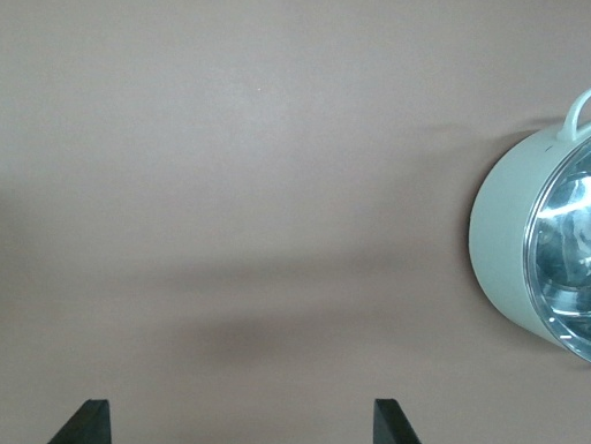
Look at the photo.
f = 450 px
Operator: In this image, is point column 264, row 254 over 30 inches away from the camera? Yes or no?
Robot: No.
Operator: Depth reading at point column 343, row 292? Answer in a sentence.
Robot: The camera sees point column 343, row 292 at a depth of 21.3 inches.
Operator: From the camera, how far is point column 205, row 110? Answer in a sentence.
Robot: The distance from the camera to point column 205, row 110 is 20.0 inches.
Operator: Please verify whether the lens is less than 8 inches from point column 73, row 12. Yes or no?
Robot: No.
Operator: From the camera, how far is point column 190, row 245? Answer in a sentence.
Robot: Point column 190, row 245 sits 20.5 inches from the camera.
Operator: Tell me the distance between point column 343, row 292 and point column 81, row 96. Answer in a sentence.
Robot: The 3D distance between point column 343, row 292 and point column 81, row 96 comes to 14.9 inches.
Operator: what's the real distance point column 205, row 110 to point column 73, row 12
Answer in a sentence.
Robot: Going straight from point column 205, row 110 to point column 73, row 12 covers 7.1 inches.
Operator: Give the depth of point column 81, row 96 relative to the camera. Answer in a sentence.
Robot: The estimated depth of point column 81, row 96 from the camera is 19.5 inches.
